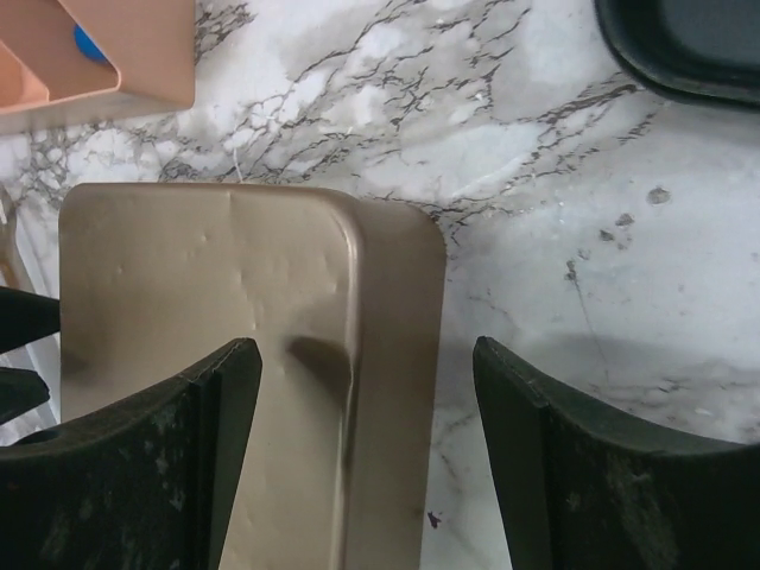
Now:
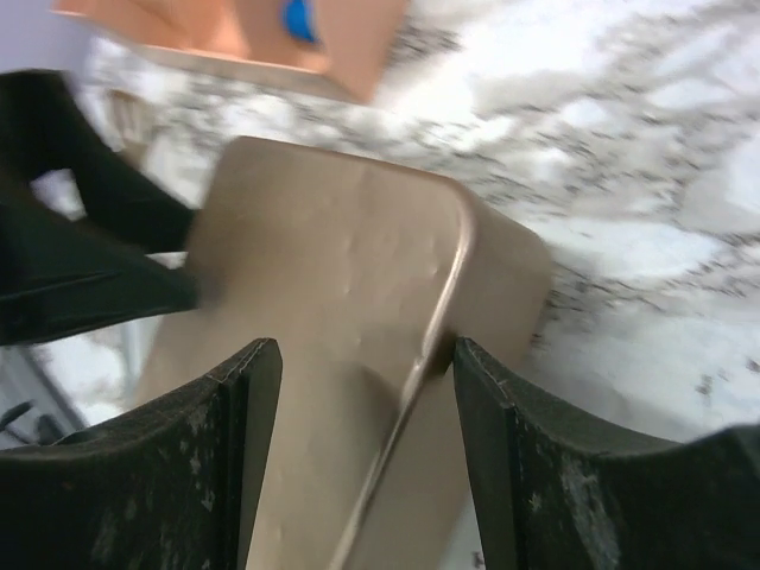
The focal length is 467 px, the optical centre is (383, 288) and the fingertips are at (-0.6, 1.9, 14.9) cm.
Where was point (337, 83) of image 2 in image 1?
[148, 94]
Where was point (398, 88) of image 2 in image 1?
[212, 79]
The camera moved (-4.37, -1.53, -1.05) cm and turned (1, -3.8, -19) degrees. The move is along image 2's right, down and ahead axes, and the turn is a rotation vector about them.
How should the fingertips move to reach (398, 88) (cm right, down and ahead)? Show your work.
Match in image 1: (212, 79)
Lens distortion: small
Corrected for the turn = (212, 79) rotated by (-1, 3.8, 19) degrees = (320, 54)
Disparity in x = 320 - 398 = -78 px
Pixels from centre = 320 - 383 = -63 px
Depth = (focal length * move right - pixels from centre * move ahead) / disparity = (467 * (-4.37) - (-63) * (-1.05)) / (-78) = (-2040.79 - 66.15) / (-78) = -2106.94 / (-78) = 27.0 cm
Right of the camera = (x - centre x) * depth / focal length = (398 - 383) * 27.0 / 467 = 0.9 cm
Down from the camera = (y - centre y) * depth / focal length = (88 - 288) * 27.0 / 467 = -11.6 cm
From the fingertips = (right, down, depth) - fingertips = (0.9, -11.6, 27.0) - (-0.6, 1.9, 14.9) = (1.5, -13.5, 12.1) cm
Between the fingers? no
